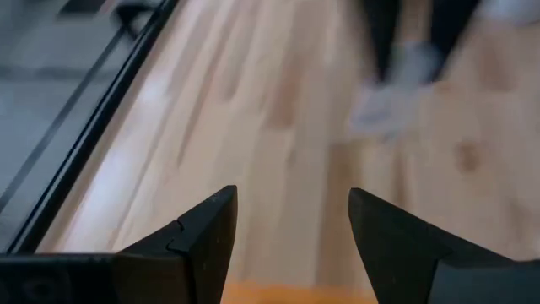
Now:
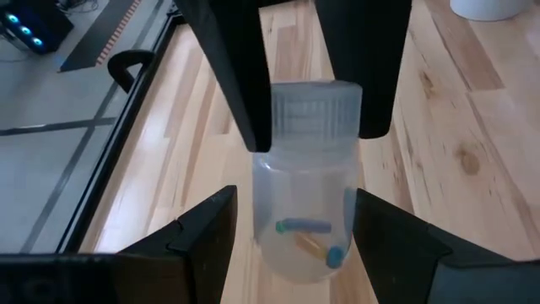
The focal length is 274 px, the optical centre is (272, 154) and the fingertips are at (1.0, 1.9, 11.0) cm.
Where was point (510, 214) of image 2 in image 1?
[502, 214]
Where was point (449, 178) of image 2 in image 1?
[447, 174]
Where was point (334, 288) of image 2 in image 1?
[321, 255]
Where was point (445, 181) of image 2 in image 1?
[442, 175]
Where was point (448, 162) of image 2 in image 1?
[448, 157]
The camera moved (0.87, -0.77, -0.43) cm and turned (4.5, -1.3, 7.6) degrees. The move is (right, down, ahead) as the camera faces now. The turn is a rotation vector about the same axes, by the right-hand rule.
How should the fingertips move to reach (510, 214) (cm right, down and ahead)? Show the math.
Match in image 1: (502, 214)
Lens distortion: small
With the camera's turn undone = (502, 214) rotated by (-4.5, 1.3, -7.6) degrees = (524, 206)
Disparity in x = 524 − 510 = 14 px
Pixels from centre = 524 − 272 = 252 px
Depth = (focal length × move right − pixels from centre × move ahead) ÷ disparity = (274 × 0.87 − 252 × (-0.43)) ÷ 14 = (238.38 − (-108.36)) ÷ 14 = 346.74 ÷ 14 = 24.8 cm
Right of the camera ≈ 21.9 cm
Down from the camera ≈ 5.4 cm
From the fingertips = (right, down, depth) − fingertips = (21.9, 5.4, 24.8) − (1.0, 1.9, 11.0) = (20.9, 3.5, 13.8) cm
If I closed now, would that point be between the fingertips? no
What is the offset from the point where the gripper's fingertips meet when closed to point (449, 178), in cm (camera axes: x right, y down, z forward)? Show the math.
Match in image 1: (447, 174)
Lens distortion: small, but the shift is too small to rely on once the turn is undone
Estimated depth ≈ 28.8 cm
Right of the camera ≈ 18.8 cm
Down from the camera ≈ 2.5 cm
From the fingertips = (right, down, depth) − fingertips = (18.8, 2.5, 28.8) − (1.0, 1.9, 11.0) = (17.8, 0.6, 17.8) cm
If I closed now, would that point be between the fingertips? no
